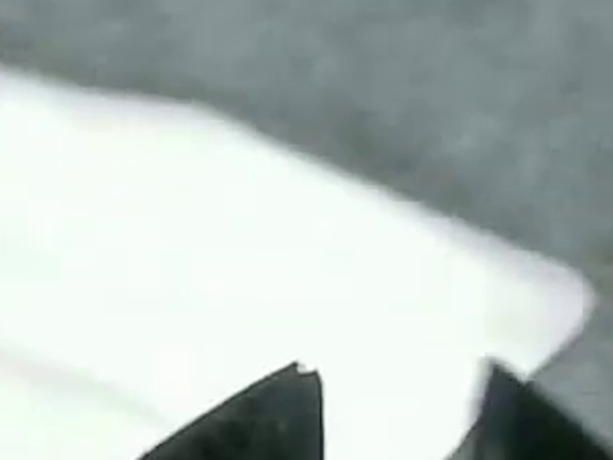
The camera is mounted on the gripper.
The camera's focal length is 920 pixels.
The estimated depth of the spot at <117, 145> from the camera is 197mm.
The depth of the spot at <206, 145> is 198mm.
The spot at <328, 37> is at a depth of 194mm.
The z-distance from the camera to the spot at <585, 129> is 200mm.
In this image, the depth of the spot at <249, 119> is roughly 197mm.
The spot at <74, 106> has a depth from the camera of 195mm.
